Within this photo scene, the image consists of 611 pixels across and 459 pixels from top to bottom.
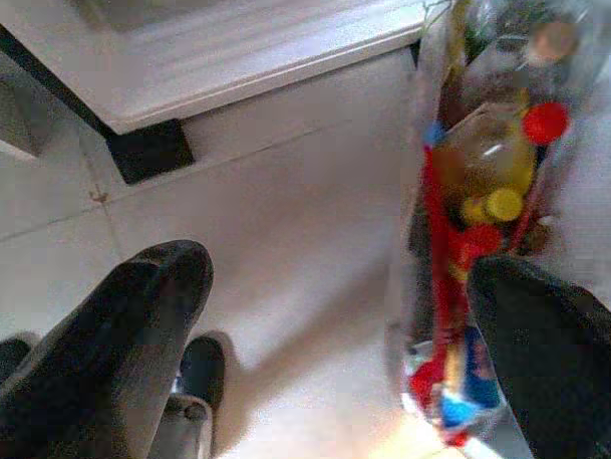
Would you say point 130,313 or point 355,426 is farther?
point 355,426

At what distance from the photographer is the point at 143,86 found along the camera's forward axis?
1.867ft

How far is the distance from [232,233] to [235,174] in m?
0.096

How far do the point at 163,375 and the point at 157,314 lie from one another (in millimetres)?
12

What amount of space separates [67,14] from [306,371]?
579 mm

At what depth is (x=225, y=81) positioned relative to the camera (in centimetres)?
61.7

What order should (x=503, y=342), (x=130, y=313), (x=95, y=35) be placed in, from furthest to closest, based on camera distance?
(x=95, y=35)
(x=503, y=342)
(x=130, y=313)

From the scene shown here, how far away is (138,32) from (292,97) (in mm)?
241

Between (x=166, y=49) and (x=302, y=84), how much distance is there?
214 mm

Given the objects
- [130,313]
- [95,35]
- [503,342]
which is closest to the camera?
[130,313]

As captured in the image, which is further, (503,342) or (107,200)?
(107,200)

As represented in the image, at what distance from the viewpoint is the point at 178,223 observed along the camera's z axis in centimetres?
64.4

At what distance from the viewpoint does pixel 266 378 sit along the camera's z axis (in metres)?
0.651

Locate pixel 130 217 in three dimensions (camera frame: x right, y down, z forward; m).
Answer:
(-0.275, -0.019, 0.637)

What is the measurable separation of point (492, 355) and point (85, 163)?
67.6 centimetres

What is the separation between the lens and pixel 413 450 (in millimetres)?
666

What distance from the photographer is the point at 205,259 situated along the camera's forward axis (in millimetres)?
101

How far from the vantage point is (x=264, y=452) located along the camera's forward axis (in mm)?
647

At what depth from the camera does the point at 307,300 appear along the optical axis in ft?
2.172

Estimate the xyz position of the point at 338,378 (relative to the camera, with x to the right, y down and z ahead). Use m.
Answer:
(0.054, 0.241, 0.661)

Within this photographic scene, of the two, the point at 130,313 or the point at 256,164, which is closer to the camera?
the point at 130,313

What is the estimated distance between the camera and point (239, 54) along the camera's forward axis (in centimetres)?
59.3

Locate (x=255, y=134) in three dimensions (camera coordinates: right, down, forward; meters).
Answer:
(-0.081, -0.154, 0.657)
